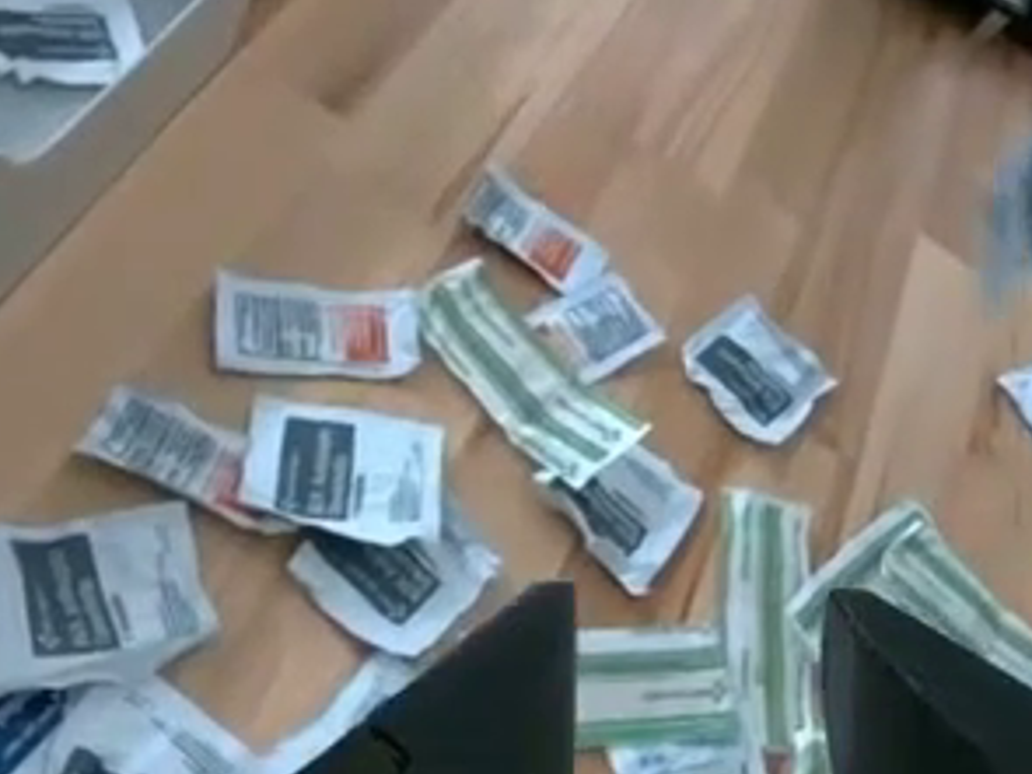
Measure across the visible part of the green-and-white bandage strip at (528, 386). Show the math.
Real size ≈ 8.3 cm
Edges: (427, 291), (608, 461)
Size in pixels = √((608 - 427)² + (461 - 291)²) = 248 px
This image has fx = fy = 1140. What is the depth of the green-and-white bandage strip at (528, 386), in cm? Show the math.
Distance = focal length · real size / size in pixels = 1140 · 8.3 / 248 = 38.2 cm
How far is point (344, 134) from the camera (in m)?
0.396
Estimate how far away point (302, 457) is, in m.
0.325
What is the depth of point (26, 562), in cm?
27.9
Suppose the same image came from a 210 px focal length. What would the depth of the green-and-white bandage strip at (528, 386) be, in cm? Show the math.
Distance = focal length · real size / size in pixels = 210 · 8.3 / 248 = 7.0 cm
